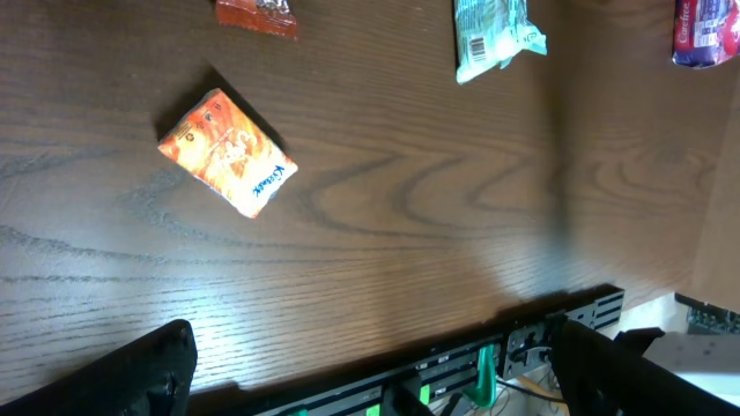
Q1. Planning a pinch grasp on the orange box at x=216, y=143: how wide is it?
1. 24 mm
2. 48 mm
A1. 2

Q2. how far away is the barcode at x=476, y=42 from the camera in this shot
1. 744 mm
2. 512 mm
3. 1082 mm
4. 352 mm
A2. 4

Q3. How long is the orange box at x=216, y=143, as best you can tell?
1. 37 mm
2. 73 mm
A3. 2

Q4. Judging from the image, how far is the barcode at x=476, y=42 from the orange box at x=216, y=143?
1. 491 mm
2. 257 mm
A4. 2

